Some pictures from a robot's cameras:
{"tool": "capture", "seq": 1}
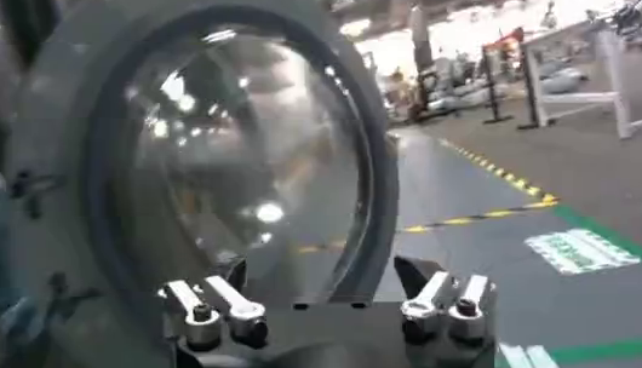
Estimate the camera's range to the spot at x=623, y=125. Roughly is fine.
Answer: 2.5 m.
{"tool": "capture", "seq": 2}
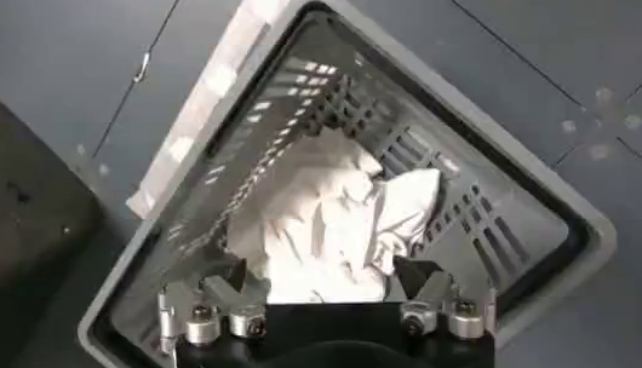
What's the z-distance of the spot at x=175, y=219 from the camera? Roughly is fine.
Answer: 0.4 m.
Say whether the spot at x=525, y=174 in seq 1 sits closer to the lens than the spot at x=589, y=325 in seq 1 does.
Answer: No.
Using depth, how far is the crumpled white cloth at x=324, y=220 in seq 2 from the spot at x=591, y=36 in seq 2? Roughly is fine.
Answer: 0.4 m.
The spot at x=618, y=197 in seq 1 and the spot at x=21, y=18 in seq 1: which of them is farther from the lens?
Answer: The spot at x=618, y=197 in seq 1.
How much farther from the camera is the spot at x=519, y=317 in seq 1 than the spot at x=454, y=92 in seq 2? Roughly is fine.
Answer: 0.7 m.
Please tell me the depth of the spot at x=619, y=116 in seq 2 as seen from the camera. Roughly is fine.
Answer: 0.5 m.
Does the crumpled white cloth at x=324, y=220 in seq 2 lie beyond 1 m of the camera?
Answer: No.
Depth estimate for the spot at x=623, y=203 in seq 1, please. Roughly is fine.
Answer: 1.5 m.
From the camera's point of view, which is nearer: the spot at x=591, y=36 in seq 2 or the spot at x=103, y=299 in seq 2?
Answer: The spot at x=103, y=299 in seq 2.
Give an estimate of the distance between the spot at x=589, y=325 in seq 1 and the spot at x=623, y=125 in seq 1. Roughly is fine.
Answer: 2.1 m.
